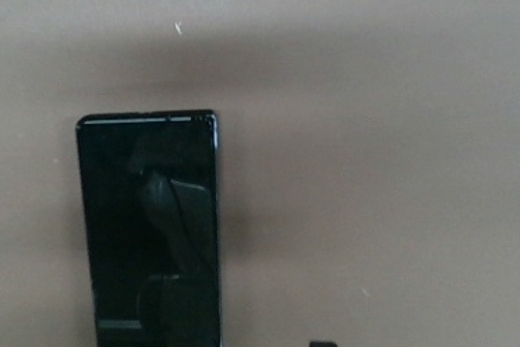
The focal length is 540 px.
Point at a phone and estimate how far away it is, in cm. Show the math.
Pixel: (148, 165)
Edges: (87, 249), (218, 243)
Apparent size = sqrt((218 - 87)^2 + (249 - 243)^2) = 131 px
Actual size ≈ 6.8 cm
Depth = focal length * actual size / apparent size = 540 * 6.8 / 131 = 28.0 cm
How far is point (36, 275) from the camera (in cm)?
30.1
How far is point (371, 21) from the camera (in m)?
0.262
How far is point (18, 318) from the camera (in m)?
0.309
